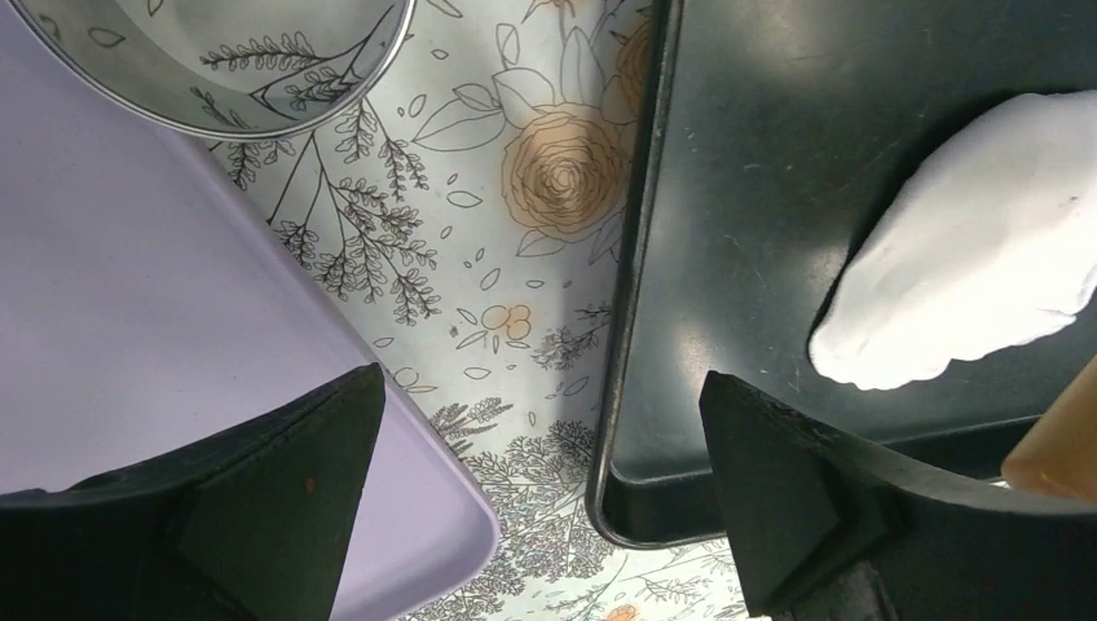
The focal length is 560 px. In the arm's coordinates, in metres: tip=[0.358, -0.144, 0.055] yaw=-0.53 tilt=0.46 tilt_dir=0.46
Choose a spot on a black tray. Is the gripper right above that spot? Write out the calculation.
Black tray: pixel (824, 87)
Where the gripper would land: (510, 312)
Error right in the picture ≈ 0.102 m
Error up in the picture ≈ 0.069 m
Picture right, in the arm's axes = (cos(yaw), sin(yaw)) = (cos(-0.53), sin(-0.53)) = (0.863, -0.506)
Picture up, in the arm's axes = (-sin(yaw), cos(yaw)) = (0.506, 0.863)
Move = error right × picture right + error up × picture up = 0.102 × (0.863, -0.506) + 0.069 × (0.506, 0.863) = (0.123, 0.008) m
Goal = tip + move = (0.358, -0.144) + (0.123, 0.008) = (0.481, -0.136) m
Distance to move = √(0.123² + 0.008²) = 0.123 m
Lined up (within 0.02 m)? 0.123 ≥ 0.02, so no
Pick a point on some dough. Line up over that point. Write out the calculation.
Dough: pixel (965, 283)
Where the gripper would land: (510, 312)
Error right in the picture ≈ 0.187 m
Error up in the picture ≈ -0.007 m, ignoring height (the point only appears above the landing spot because of the viewpoint)
Picture right, in the arm's axes = (cos(yaw), sin(yaw)) = (cos(-0.53), sin(-0.53)) = (0.863, -0.506)
Picture up, in the arm's axes = (-sin(yaw), cos(yaw)) = (0.506, 0.863)
Move = error right × picture right + error up × picture up = 0.187 × (0.863, -0.506) + (-0.007) × (0.506, 0.863) = (0.158, -0.101) m
Goal = tip + move = (0.358, -0.144) + (0.158, -0.101) = (0.516, -0.245) m
Distance to move = √(0.158² + (-0.101)²) = 0.188 m
Lined up before moving (within 0.02 m)? 0.188 ≥ 0.02, so no
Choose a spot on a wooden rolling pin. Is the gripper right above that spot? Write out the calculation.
Wooden rolling pin: pixel (1049, 466)
Where the gripper would land: (510, 312)
Error right in the picture ≈ 0.142 m
Error up in the picture ≈ -0.027 m
Picture right, in the arm's axes = (cos(yaw), sin(yaw)) = (cos(-0.53), sin(-0.53)) = (0.863, -0.506)
Picture up, in the arm's axes = (-sin(yaw), cos(yaw)) = (0.506, 0.863)
Move = error right × picture right + error up × picture up = 0.142 × (0.863, -0.506) + (-0.027) × (0.506, 0.863) = (0.109, -0.095) m
Goal = tip + move = (0.358, -0.144) + (0.109, -0.095) = (0.467, -0.239) m
Distance to move = √(0.109² + (-0.095)²) = 0.145 m
Lined up (within 0.02 m)? 0.145 ≥ 0.02, so no
